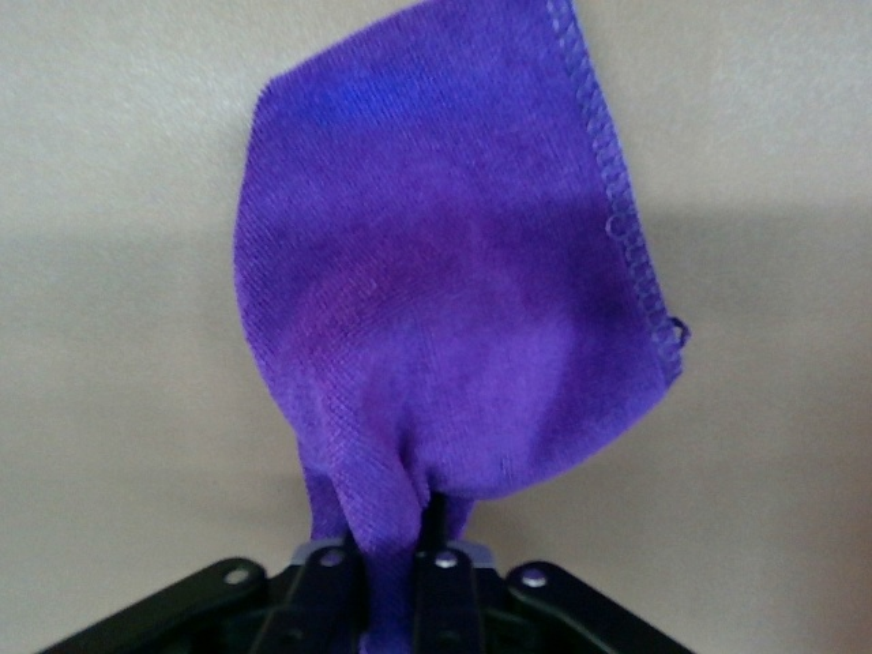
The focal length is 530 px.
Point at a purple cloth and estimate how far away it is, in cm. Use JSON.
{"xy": [455, 319], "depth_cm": 13.6}
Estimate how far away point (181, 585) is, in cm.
10.8
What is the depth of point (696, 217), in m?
0.138
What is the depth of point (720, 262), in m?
0.142
